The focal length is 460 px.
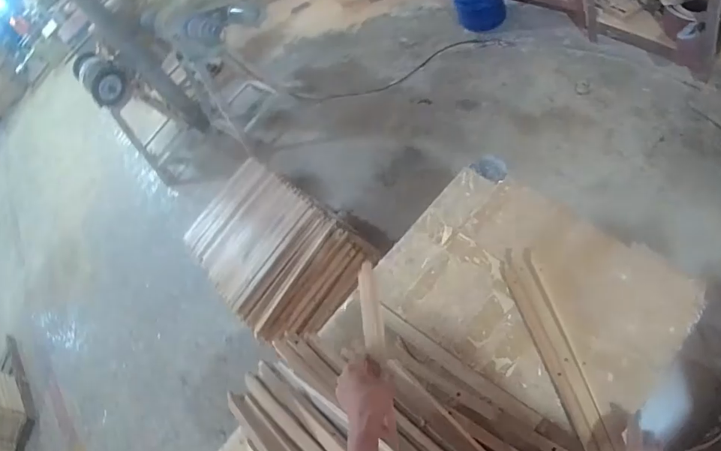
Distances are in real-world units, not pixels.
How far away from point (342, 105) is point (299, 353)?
1.85 metres

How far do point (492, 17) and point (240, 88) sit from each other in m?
1.64

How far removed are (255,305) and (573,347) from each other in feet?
3.59

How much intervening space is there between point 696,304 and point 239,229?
1.44m

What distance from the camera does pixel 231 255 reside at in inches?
64.31

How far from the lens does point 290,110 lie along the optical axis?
2.60 m

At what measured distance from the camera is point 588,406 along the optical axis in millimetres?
630

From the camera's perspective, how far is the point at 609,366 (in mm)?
658

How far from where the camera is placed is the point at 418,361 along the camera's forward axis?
2.596ft

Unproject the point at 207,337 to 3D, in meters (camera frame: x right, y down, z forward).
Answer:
(-0.723, 0.496, 2.028)

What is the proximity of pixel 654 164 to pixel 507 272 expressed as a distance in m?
1.21

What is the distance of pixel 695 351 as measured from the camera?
3.761ft

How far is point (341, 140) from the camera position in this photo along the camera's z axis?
231.2 centimetres

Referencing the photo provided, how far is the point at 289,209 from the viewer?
158.5cm

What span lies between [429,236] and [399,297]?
0.458 ft

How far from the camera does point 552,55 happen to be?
205.2 cm

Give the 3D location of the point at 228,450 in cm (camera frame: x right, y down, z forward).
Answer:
(-29.5, 46.3, 86.9)

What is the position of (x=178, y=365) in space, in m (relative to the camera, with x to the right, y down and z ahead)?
(-0.899, 0.641, 2.037)
